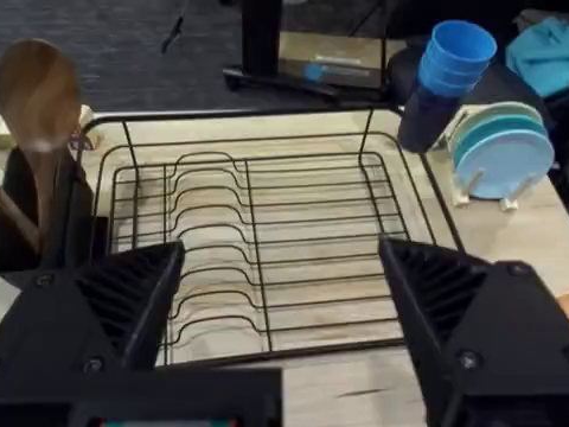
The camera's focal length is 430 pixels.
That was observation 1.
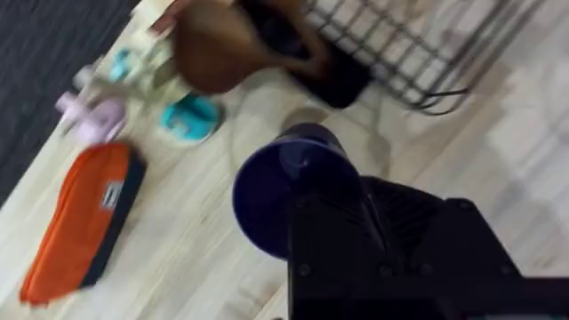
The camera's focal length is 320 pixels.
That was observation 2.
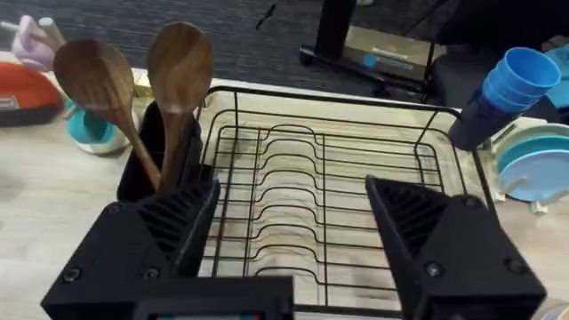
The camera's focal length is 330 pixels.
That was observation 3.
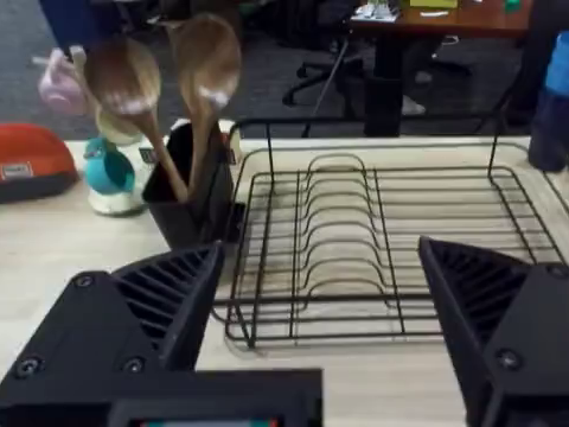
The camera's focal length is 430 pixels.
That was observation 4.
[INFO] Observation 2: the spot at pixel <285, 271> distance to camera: 47 centimetres
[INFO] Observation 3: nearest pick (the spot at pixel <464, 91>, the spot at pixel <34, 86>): the spot at pixel <34, 86>
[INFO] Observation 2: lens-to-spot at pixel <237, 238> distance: 47 centimetres
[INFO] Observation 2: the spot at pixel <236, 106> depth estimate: 46 centimetres
